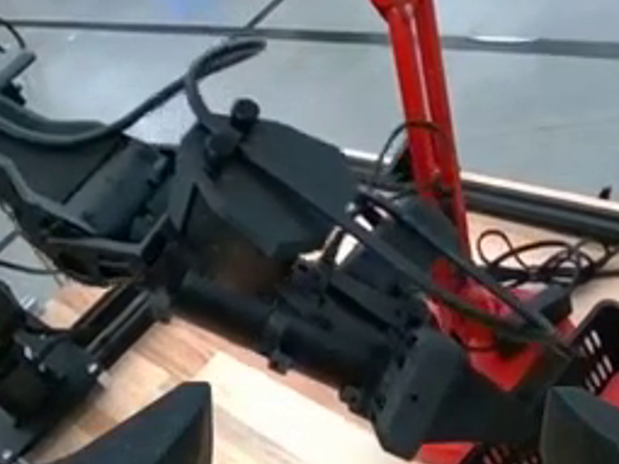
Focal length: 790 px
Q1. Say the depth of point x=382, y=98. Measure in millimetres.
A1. 2739mm.

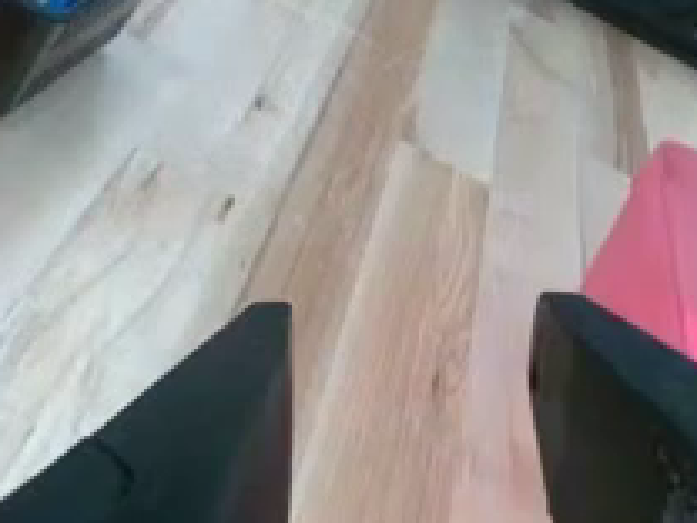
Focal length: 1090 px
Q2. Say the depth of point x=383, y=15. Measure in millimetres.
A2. 557mm.

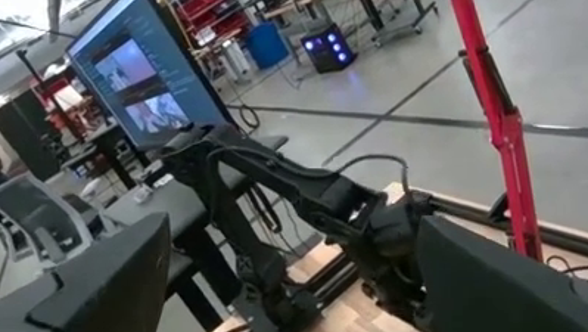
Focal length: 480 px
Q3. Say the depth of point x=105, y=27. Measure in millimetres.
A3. 1203mm.

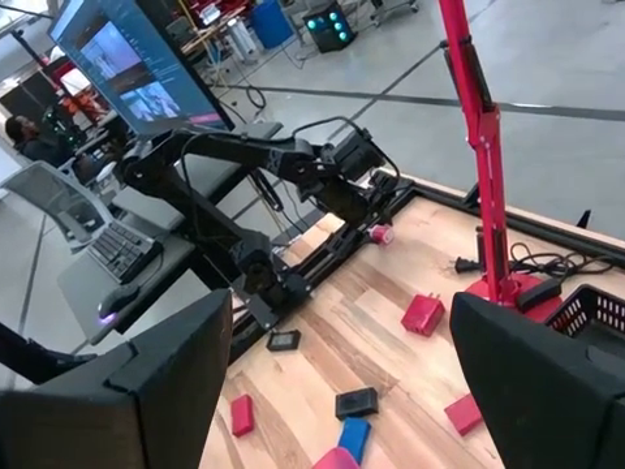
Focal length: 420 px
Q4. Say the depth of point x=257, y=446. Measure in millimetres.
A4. 661mm.

